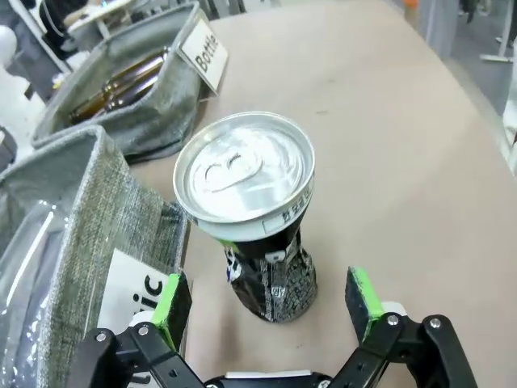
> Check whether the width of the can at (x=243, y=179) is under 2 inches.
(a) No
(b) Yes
b
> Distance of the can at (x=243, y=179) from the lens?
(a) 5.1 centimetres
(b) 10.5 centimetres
b
